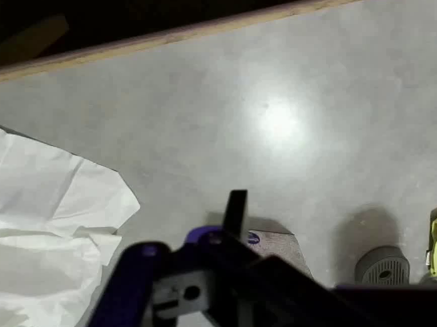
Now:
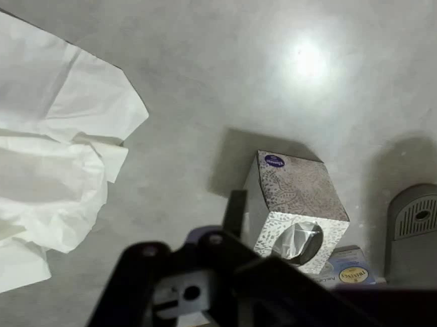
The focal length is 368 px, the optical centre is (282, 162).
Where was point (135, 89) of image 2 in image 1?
[129, 186]
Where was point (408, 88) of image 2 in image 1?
[360, 170]
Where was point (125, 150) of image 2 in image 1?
[119, 238]
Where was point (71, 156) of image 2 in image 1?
[72, 248]
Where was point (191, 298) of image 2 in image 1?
on the gripper
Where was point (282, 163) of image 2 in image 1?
[257, 240]
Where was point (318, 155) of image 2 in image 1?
[289, 228]
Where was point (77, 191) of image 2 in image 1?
[77, 279]
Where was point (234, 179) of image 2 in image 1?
hidden
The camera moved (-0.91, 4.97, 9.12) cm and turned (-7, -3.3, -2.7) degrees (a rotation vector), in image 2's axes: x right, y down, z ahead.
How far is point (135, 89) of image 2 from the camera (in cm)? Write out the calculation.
Same point in image 1: (129, 186)
Lens distortion: small
Without the rotation = (129, 186) rotated by (7, 3.3, 2.7) degrees = (153, 134)
Disparity in y = 134 - 89 = 45 px
Pixels from centre = 134 - 162 = -28 px
Depth = (focal length · move down - pixels from centre · move ahead) / disparity = (368 · 4.97 - (-28) · 9.12) / 45 = (1828.96 - (-255.36)) / 45 = 2084.32 / 45 = 46.3 cm
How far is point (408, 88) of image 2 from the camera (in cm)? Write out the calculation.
Same point in image 1: (360, 170)
Lens distortion: small
Without the rotation = (360, 170) rotated by (7, 3.3, 2.7) degrees = (383, 129)
Disparity in y = 129 - 88 = 41 px
Pixels from centre = 129 - 162 = -33 px
Depth = (focal length · move down - pixels from centre · move ahead) / disparity = (368 · 4.97 - (-33) · 9.12) / 41 = (1828.96 - (-300.96)) / 41 = 2129.92 / 41 = 51.9 cm
